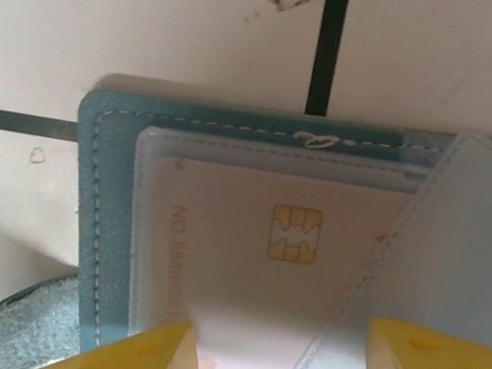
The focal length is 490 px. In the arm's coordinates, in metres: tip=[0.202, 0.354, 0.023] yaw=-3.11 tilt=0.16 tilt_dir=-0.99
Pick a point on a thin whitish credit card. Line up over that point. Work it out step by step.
Thin whitish credit card: at (252, 254)
Spot straight below the gripper: (283, 333)
Offset right in the picture ≈ -0.005 m
Offset up in the picture ≈ 0.018 m
Picture right, in the arm's axes = (cos(yaw), sin(yaw)) = (cos(-3.11), sin(-3.11)) = (-1.000, -0.032)
Picture up, in the arm's axes = (-sin(yaw), cos(yaw)) = (0.032, -1.000)
Move = offset right · picture right + offset up · picture up = -0.005 · (-1.000, -0.032) + 0.018 · (0.032, -1.000) = (0.006, -0.018) m
New position = tip + move = (0.202, 0.354) + (0.006, -0.018) = (0.208, 0.336) m
Distance to move = √(0.006² + (-0.018)²) = 0.019 m
Already lined up (within 0.02 m)? 0.019 < 0.02, so yes
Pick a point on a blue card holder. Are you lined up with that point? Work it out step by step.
Blue card holder: at (114, 118)
Spot straight below the gripper: (283, 333)
Offset right in the picture ≈ -0.031 m
Offset up in the picture ≈ 0.043 m
Picture right, in the arm's axes = (cos(yaw), sin(yaw)) = (cos(-3.11), sin(-3.11)) = (-1.000, -0.032)
Picture up, in the arm's axes = (-sin(yaw), cos(yaw)) = (0.032, -1.000)
Move = offset right · picture right + offset up · picture up = -0.031 · (-1.000, -0.032) + 0.043 · (0.032, -1.000) = (0.032, -0.042) m
New position = tip + move = (0.202, 0.354) + (0.032, -0.042) = (0.234, 0.312) m
Distance to move = √(0.032² + (-0.042)²) = 0.053 m
Lined up (within 0.02 m)? 0.053 ≥ 0.02, so no
